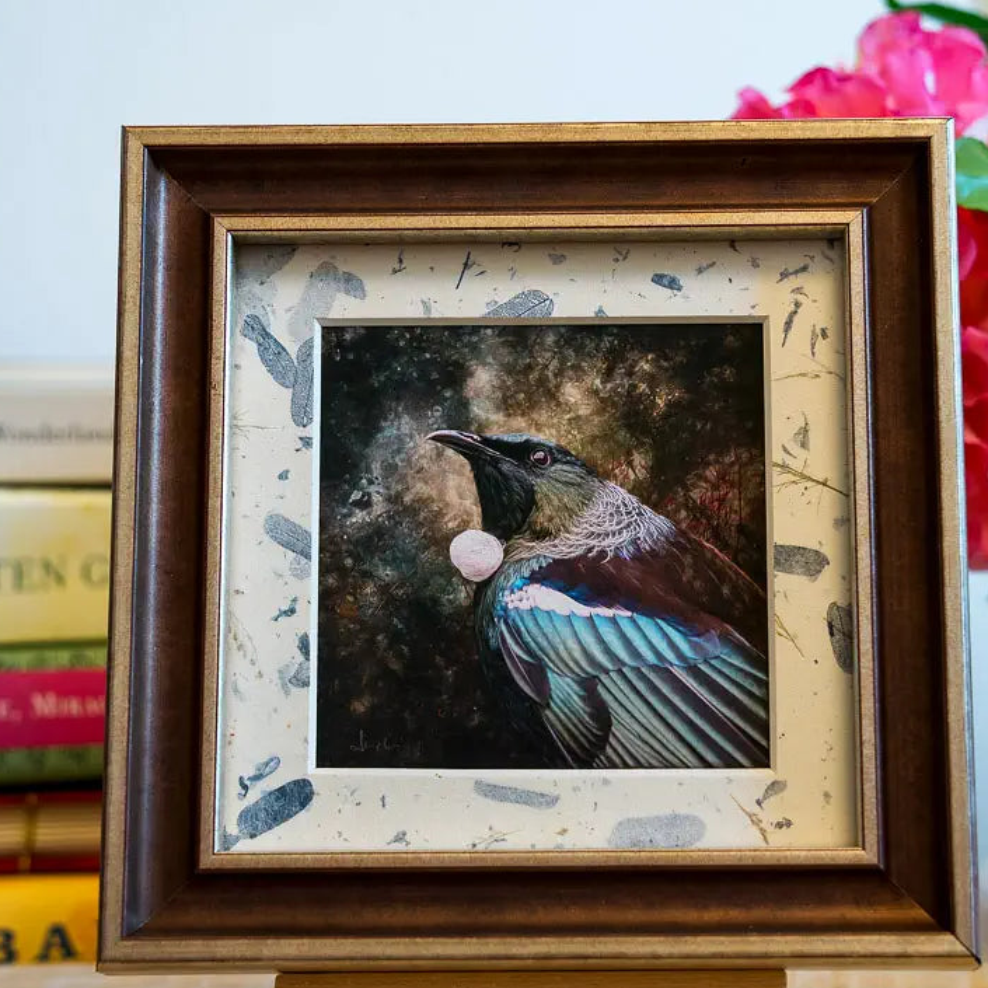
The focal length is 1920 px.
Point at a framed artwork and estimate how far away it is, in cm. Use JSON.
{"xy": [536, 548], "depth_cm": 43.9}
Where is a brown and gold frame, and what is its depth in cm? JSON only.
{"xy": [534, 890], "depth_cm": 42.0}
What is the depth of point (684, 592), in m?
0.436
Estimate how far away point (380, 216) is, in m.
0.438
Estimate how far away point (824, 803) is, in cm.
42.4
